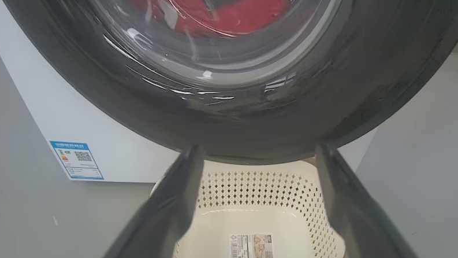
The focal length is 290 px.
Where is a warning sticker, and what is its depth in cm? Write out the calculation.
Position in the image: (250, 246)
Endpoints: (230, 249), (273, 248)
Span in the image = sqrt((273 - 230)**2 + (249 - 248)**2) = 43 px
True span ~ 7.5 cm
Distance from the camera = focal length * true span / span in the image = 290 * 7.5 / 43 = 50.6 cm
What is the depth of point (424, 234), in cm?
54.5
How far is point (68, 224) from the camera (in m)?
0.519
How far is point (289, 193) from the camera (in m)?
0.547
